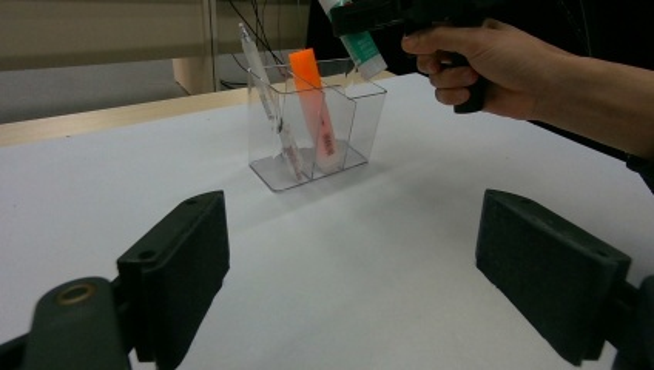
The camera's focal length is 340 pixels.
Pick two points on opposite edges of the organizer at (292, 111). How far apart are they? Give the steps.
Actual span ≈ 13.2 cm
Edge pixels: (249, 130), (378, 118)
Span in pixels = √((378 - 249)² + (130 - 118)²) = 130 px
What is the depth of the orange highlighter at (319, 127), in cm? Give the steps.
Actual span ≈ 12.1 cm
Edge pixels: (300, 51), (331, 172)
Span in pixels = √((331 - 300)² + (172 - 51)²) = 125 px
Distance from the camera = focal length × actual span / span in pixels = 340 × 12.1 / 125 = 32.9 cm
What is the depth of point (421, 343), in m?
0.220
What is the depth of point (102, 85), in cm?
201.8
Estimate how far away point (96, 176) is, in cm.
30.7
